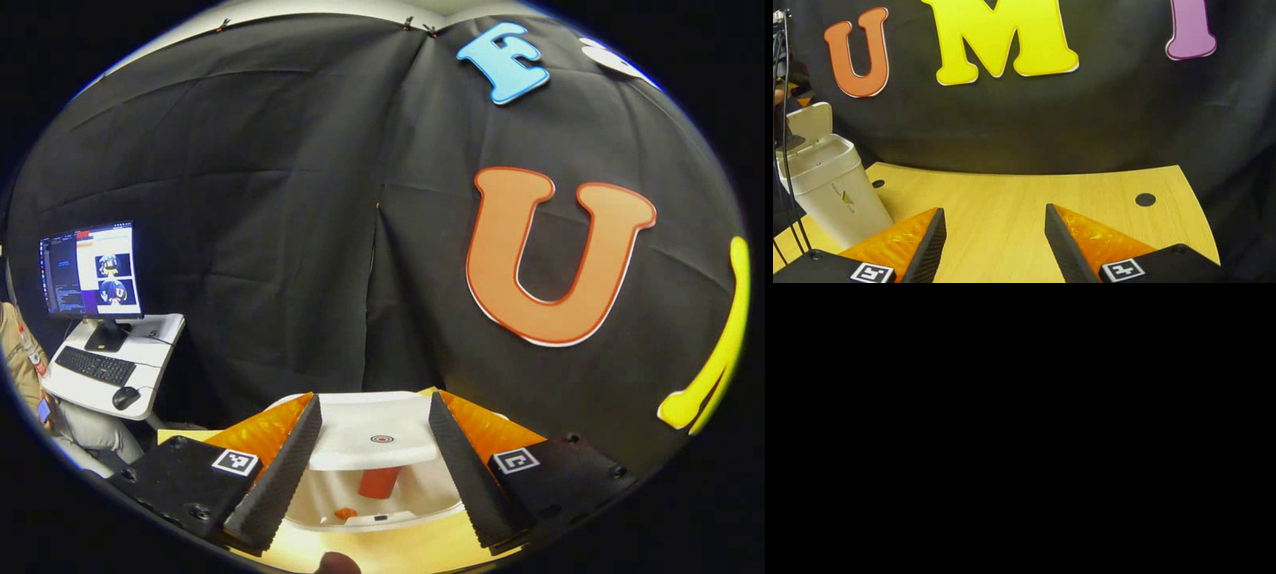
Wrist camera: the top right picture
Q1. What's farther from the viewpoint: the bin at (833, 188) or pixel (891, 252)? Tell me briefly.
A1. It's the bin at (833, 188).

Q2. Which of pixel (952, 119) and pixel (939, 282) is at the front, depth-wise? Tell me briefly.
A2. Pixel (939, 282) is the nearer one.

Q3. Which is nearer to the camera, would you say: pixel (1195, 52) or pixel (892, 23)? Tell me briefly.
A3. The closer one is pixel (1195, 52).

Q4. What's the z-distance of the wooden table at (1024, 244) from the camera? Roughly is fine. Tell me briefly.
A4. Close to 21 inches.

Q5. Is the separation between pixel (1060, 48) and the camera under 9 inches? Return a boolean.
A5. false

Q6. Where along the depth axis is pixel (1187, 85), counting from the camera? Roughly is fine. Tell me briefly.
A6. Pixel (1187, 85) sits about 20 inches away.

